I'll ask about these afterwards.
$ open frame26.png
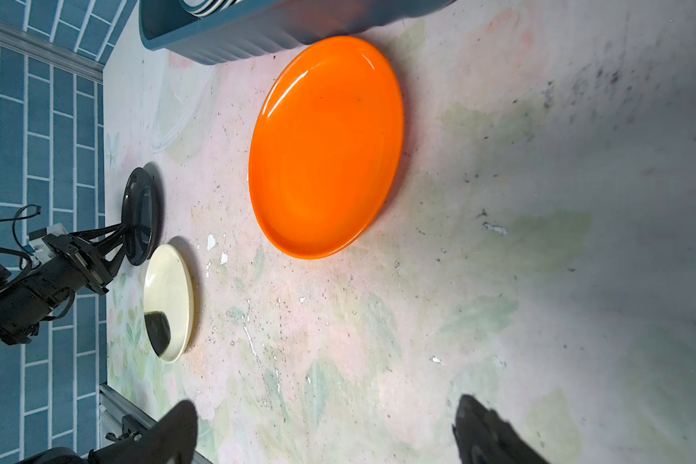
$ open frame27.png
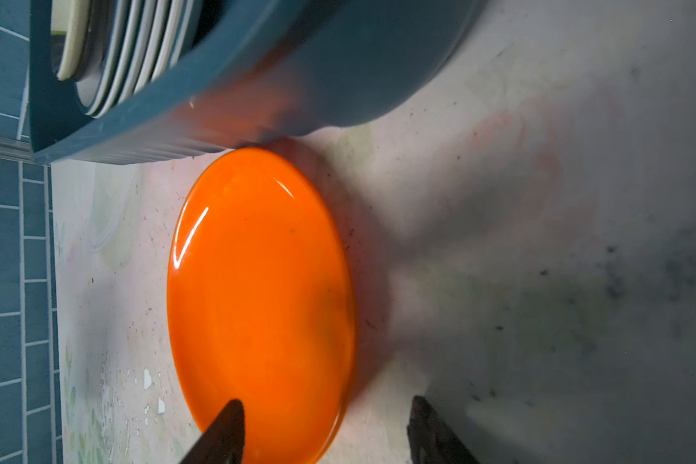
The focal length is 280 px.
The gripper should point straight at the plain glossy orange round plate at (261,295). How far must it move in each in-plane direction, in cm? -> 2.9 cm left, then 0.6 cm up
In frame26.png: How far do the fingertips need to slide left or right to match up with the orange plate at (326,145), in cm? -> 0.7 cm right
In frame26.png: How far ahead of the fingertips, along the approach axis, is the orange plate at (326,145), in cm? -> 16.7 cm
